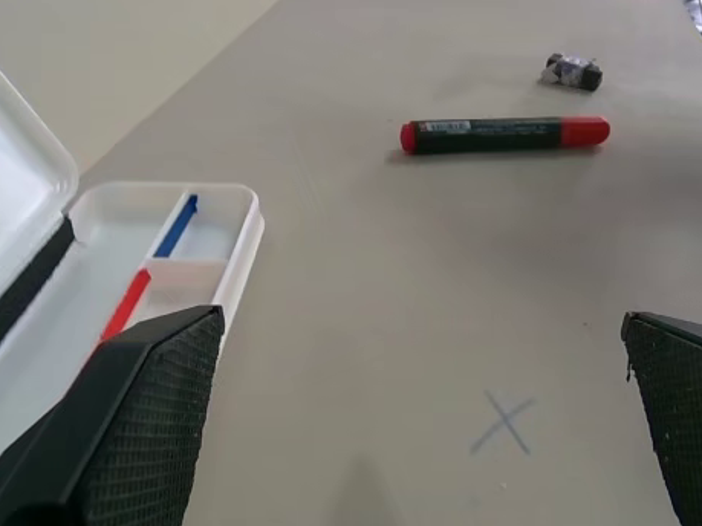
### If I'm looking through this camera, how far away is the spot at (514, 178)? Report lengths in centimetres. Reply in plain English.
Along the camera's viewing axis, the spot at (514, 178) is 33.6 centimetres out.

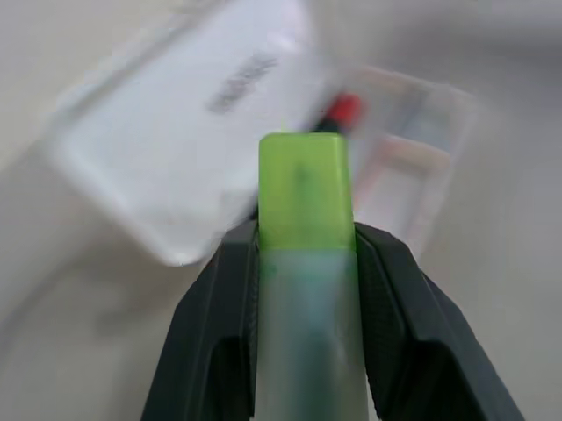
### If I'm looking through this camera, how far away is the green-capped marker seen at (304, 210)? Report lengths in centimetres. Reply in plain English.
Along the camera's viewing axis, the green-capped marker seen at (304, 210) is 8.8 centimetres out.

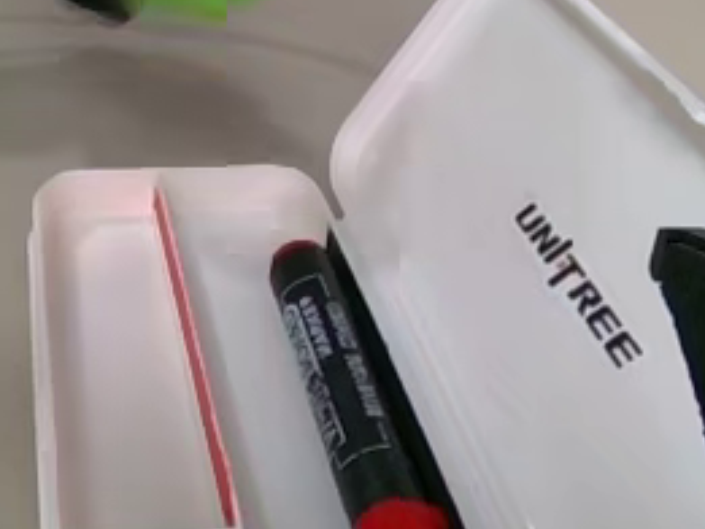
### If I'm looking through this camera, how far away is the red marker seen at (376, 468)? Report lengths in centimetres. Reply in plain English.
Along the camera's viewing axis, the red marker seen at (376, 468) is 24.4 centimetres out.

